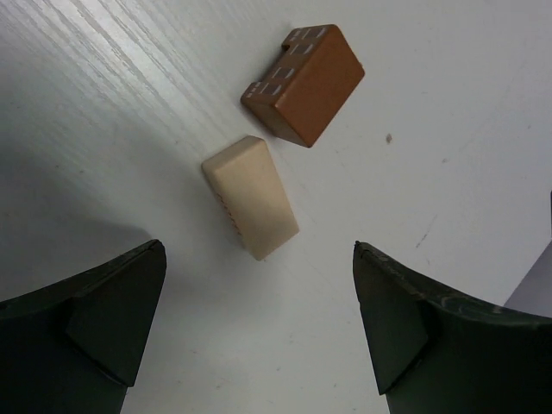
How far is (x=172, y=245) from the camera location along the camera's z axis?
16.7cm

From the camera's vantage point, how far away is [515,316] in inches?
2.67

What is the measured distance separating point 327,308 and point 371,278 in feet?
0.458

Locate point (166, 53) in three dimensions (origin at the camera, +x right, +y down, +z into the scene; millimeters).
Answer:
(-42, -63, 136)

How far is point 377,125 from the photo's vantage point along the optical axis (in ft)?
0.697

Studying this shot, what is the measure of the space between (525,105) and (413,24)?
0.180 metres

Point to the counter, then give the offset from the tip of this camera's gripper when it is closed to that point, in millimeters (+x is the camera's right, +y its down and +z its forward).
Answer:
[448, 103], offset (135, -94, 93)

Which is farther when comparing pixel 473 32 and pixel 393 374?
pixel 473 32

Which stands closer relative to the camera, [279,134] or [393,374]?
[393,374]

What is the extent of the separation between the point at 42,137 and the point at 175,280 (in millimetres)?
89

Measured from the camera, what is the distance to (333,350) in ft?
0.903

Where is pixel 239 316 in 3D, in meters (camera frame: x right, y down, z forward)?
(-0.018, 0.065, 0.207)

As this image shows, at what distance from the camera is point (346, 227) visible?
0.756 ft

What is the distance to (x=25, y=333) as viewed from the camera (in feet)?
0.215

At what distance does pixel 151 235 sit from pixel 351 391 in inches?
10.23

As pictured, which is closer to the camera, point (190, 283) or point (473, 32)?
point (190, 283)

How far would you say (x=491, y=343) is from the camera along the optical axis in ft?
0.182

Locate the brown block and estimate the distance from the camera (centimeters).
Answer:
(304, 82), 14.1 centimeters

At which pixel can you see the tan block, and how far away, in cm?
(252, 197), 16.5 cm

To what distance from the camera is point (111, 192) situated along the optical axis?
0.470 feet
